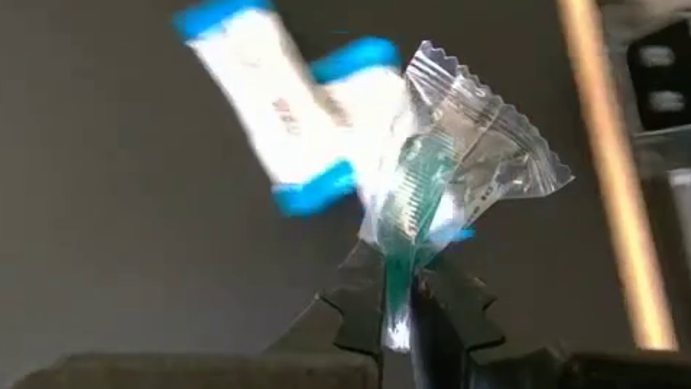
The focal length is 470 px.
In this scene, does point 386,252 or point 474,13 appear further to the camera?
point 474,13

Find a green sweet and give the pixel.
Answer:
(443, 171)

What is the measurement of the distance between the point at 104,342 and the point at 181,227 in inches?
2.27

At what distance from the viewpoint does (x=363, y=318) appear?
68mm

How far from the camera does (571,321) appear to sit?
0.692ft

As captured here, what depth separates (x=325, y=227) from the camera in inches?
8.05

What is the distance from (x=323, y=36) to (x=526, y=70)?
94 millimetres

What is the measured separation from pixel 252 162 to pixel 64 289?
0.096 meters

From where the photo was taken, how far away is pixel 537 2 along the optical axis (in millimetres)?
211

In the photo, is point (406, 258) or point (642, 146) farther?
point (642, 146)

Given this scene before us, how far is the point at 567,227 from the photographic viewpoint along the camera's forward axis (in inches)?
8.31

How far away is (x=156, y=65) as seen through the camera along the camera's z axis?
0.661 feet

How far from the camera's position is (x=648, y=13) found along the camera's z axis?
0.211 metres

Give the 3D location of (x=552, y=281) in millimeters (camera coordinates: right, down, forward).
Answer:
(94, 39, 211)

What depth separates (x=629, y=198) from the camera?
21.2cm

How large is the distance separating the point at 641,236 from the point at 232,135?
7.51 inches

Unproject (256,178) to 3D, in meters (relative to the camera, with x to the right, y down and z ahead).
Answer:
(-0.038, -0.007, 0.203)

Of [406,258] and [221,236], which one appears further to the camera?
[221,236]
